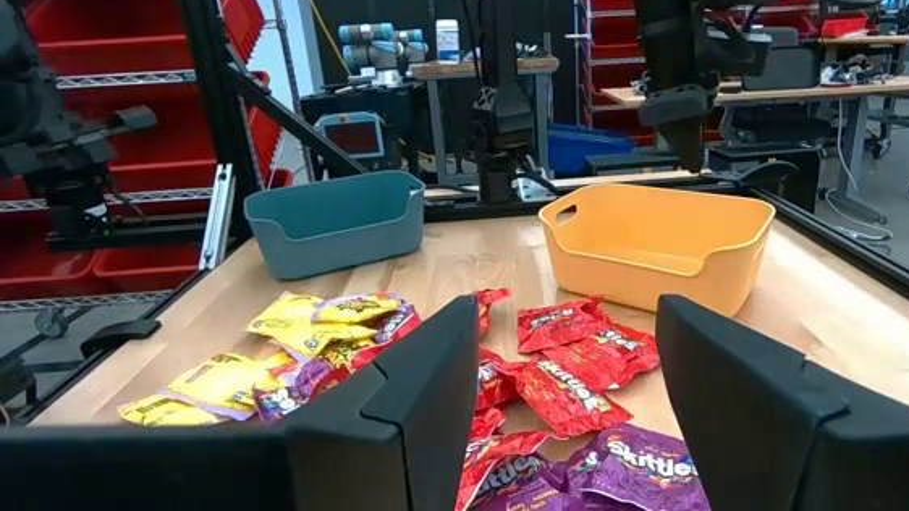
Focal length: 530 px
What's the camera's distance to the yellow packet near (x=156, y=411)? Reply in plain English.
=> From the lens, the yellow packet near (x=156, y=411) is about 35.5 cm away.
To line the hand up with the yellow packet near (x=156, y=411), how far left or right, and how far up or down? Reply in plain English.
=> The gripper is lined up with the yellow packet near (x=156, y=411) once it moves 26.1 cm left and 19.0 cm down.
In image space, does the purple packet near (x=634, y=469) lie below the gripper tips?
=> Yes.
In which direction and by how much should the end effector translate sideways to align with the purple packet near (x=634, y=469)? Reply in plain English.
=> To be in line with the purple packet near (x=634, y=469), the fingertips should slide 5.1 cm right.
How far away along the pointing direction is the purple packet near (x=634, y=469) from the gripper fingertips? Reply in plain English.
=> To be level with the purple packet near (x=634, y=469), the gripper must still advance 12.5 cm.
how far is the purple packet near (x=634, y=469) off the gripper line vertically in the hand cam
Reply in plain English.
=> According to the wrist camera, the purple packet near (x=634, y=469) sits relative to the claw's center line at 17.1 cm down.
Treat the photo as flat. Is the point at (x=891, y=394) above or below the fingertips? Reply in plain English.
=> The point at (x=891, y=394) appears below the fingertips in the photo.
